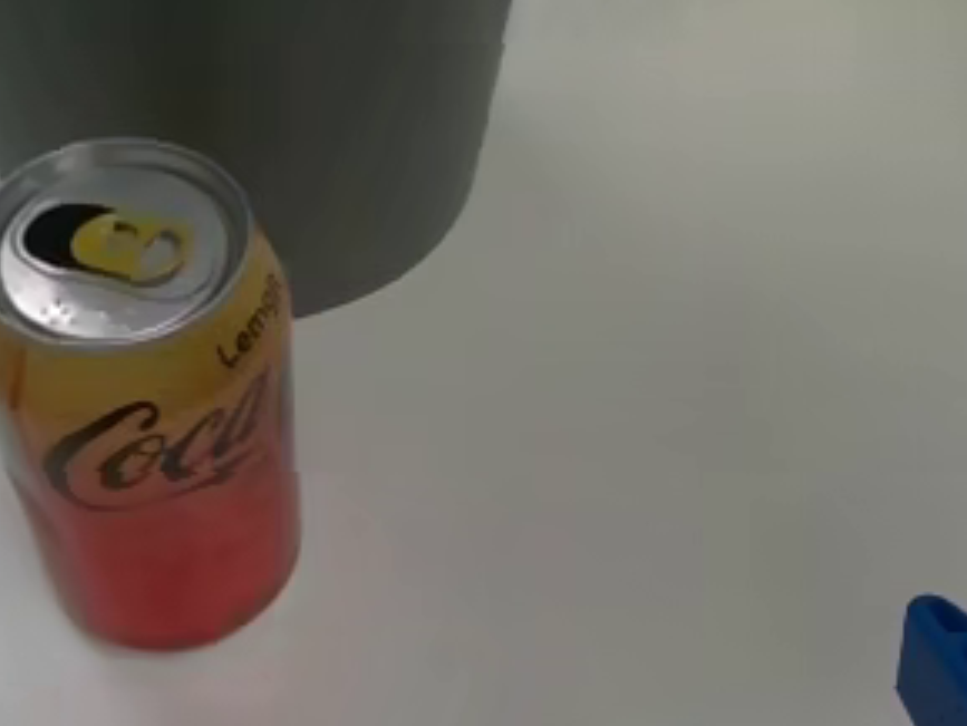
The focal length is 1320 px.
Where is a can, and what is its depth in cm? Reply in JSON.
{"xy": [132, 349], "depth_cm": 24.0}
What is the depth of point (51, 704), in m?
0.319
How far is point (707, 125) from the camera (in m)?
0.467
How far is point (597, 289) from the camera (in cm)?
41.4
